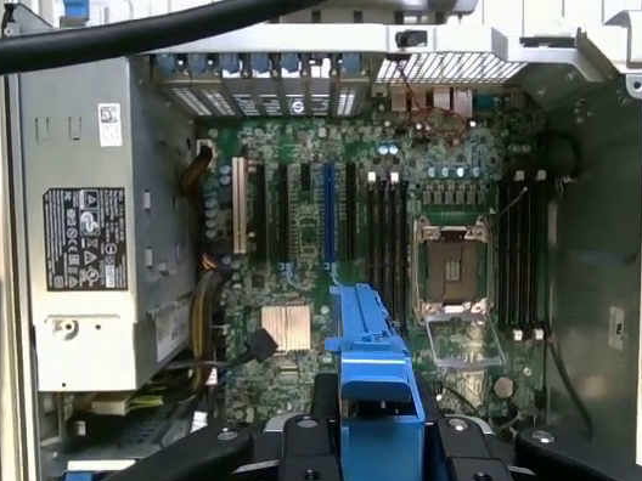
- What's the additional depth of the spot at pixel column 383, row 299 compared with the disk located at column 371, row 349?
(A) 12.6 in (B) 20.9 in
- A
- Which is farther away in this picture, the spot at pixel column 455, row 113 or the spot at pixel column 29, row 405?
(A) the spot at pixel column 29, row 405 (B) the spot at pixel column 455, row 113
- B
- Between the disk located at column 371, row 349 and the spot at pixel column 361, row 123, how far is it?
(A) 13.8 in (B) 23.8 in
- A
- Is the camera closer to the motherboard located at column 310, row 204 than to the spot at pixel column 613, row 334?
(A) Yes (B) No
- B
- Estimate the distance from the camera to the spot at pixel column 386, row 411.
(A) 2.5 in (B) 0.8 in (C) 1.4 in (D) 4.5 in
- D
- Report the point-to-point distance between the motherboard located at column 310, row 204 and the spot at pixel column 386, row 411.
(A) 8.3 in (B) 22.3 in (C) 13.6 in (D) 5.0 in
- C
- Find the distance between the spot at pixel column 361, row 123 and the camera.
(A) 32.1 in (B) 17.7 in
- B
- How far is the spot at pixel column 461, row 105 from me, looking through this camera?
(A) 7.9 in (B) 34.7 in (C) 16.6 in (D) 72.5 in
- C
